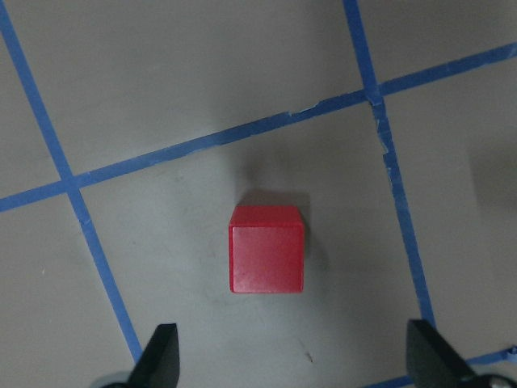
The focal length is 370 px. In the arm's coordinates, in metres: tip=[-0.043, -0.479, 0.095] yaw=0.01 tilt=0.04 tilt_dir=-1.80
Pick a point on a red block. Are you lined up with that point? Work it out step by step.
Red block: pixel (266, 234)
Where the gripper would land: (282, 264)
Offset right in the picture ≈ -0.009 m
Offset up in the picture ≈ 0.021 m
Picture right, in the arm's axes = (cos(yaw), sin(yaw)) = (cos(0.01), sin(0.01)) = (1.000, 0.010)
Picture up, in the arm's axes = (-sin(yaw), cos(yaw)) = (-0.010, 1.000)
Move = offset right × picture right + offset up × picture up = -0.009 × (1.000, 0.010) + 0.021 × (-0.010, 1.000) = (-0.009, 0.021) m
Goal = tip + move = (-0.043, -0.479) + (-0.009, 0.021) = (-0.052, -0.458) m
Length of the move = √((-0.009)² + 0.021²) = 0.023 m
Lined up (within 0.02 m)? 0.023 ≥ 0.02, so no
